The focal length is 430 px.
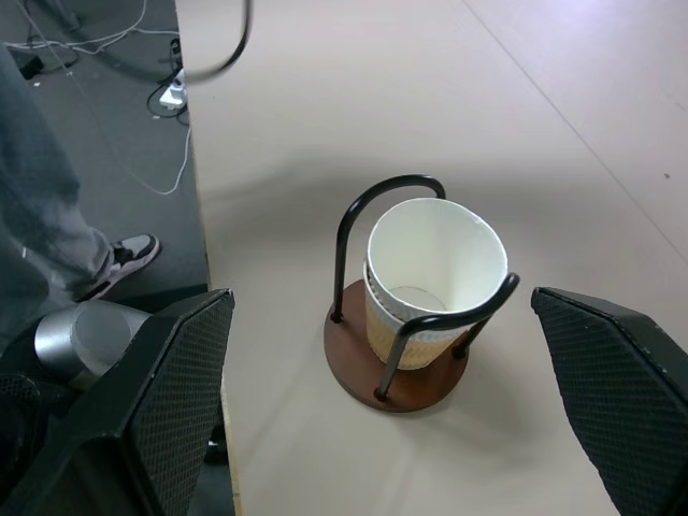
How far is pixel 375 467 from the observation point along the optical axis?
0.27m

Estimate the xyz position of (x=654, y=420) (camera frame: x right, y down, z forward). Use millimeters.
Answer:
(48, 25, 64)

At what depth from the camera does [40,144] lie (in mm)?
758

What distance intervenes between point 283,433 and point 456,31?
20.78 inches

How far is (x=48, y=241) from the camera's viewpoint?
891mm

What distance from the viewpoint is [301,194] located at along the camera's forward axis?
1.270 feet

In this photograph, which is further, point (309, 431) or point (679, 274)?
point (679, 274)

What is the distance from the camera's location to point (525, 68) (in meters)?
0.51

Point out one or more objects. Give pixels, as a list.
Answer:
- wire cup holder [395,371]

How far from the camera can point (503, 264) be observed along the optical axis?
0.671 ft

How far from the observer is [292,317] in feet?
1.05

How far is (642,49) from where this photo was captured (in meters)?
0.55

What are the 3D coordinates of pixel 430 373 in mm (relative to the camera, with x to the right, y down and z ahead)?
(64, 81, 297)

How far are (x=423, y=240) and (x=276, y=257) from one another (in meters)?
0.14

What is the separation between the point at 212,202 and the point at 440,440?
0.880ft

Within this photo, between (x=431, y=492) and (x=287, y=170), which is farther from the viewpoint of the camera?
(x=287, y=170)

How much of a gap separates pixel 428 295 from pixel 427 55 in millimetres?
354

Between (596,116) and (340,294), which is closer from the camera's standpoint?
(340,294)
